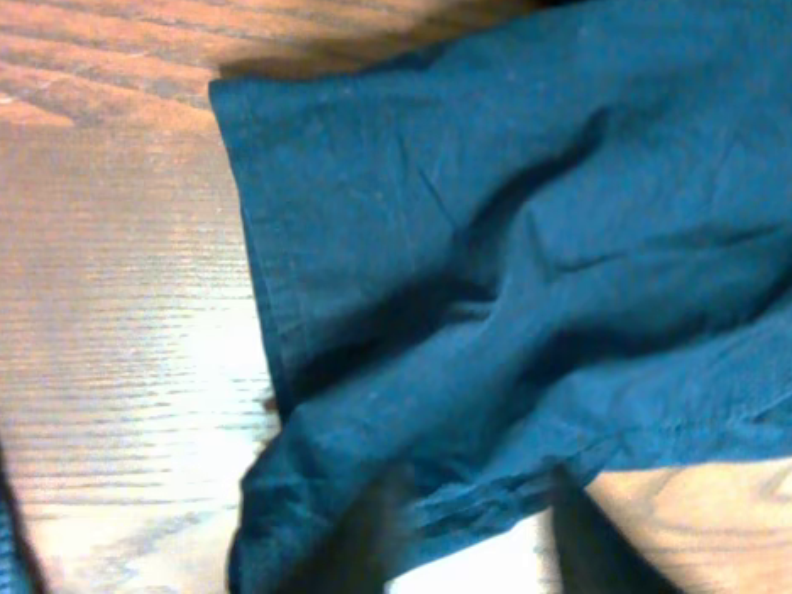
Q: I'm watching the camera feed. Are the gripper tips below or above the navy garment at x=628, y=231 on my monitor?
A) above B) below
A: B
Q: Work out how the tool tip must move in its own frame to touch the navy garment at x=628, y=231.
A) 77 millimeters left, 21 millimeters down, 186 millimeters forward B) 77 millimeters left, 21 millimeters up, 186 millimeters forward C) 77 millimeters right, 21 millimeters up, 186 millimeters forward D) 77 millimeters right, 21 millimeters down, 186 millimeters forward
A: D
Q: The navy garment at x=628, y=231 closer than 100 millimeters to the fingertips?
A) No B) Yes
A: A
